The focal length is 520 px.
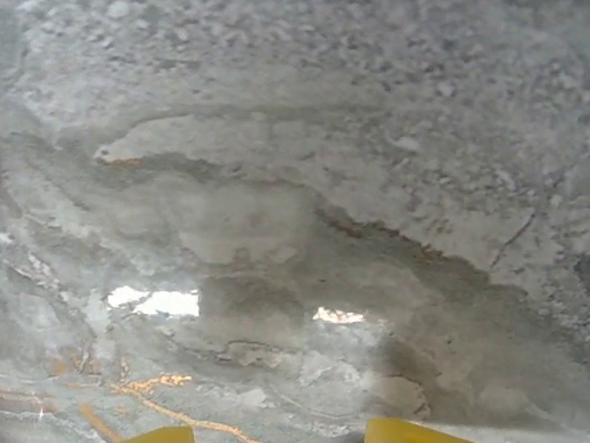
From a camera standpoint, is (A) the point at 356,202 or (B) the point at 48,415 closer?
(A) the point at 356,202

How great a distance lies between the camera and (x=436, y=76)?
0.247 ft

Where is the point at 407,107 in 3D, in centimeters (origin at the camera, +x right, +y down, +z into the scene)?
(1.6, -1.7, 7.7)

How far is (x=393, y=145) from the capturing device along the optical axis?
80mm

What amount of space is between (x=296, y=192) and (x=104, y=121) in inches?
1.35

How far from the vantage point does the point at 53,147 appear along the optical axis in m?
0.090

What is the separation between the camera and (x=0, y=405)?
0.386 feet

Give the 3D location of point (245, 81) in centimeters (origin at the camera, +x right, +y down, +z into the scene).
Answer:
(-0.8, -2.1, 8.0)

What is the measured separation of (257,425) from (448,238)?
0.056m

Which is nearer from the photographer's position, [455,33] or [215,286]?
[455,33]

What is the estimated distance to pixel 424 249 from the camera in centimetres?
8.5

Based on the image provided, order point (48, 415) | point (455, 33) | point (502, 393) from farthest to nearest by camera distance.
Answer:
point (48, 415) > point (502, 393) > point (455, 33)

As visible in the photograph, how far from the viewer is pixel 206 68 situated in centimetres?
8.0

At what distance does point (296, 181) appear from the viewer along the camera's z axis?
85mm

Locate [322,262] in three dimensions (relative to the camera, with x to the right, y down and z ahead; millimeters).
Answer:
(5, 7, 89)

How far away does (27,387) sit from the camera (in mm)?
114

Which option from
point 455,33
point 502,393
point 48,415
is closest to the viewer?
point 455,33

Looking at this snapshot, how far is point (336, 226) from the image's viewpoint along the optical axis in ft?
0.284

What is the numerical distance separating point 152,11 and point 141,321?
5.7 cm

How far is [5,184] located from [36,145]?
1.1 cm

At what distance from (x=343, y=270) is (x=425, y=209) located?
0.057 feet

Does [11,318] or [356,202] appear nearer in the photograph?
[356,202]
